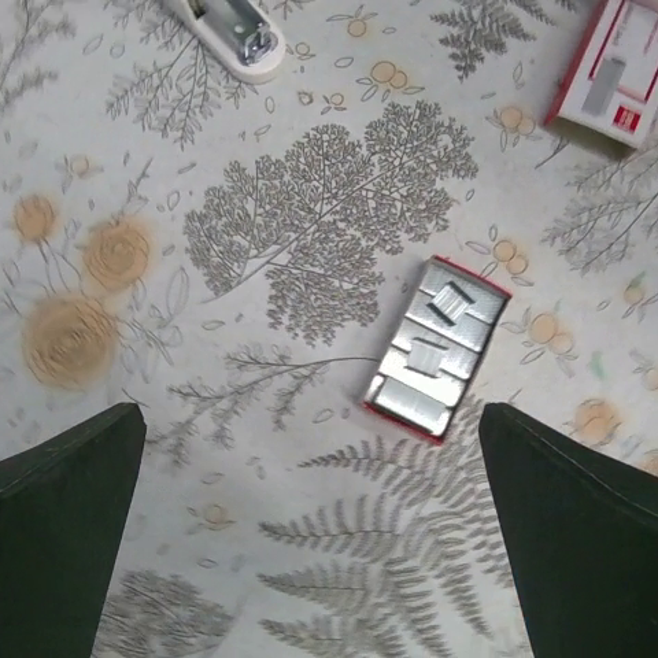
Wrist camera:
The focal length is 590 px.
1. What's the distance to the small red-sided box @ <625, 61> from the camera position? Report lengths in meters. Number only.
0.247
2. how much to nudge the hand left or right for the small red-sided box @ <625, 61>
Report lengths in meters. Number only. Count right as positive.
0.130
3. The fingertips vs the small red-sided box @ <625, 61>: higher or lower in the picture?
lower
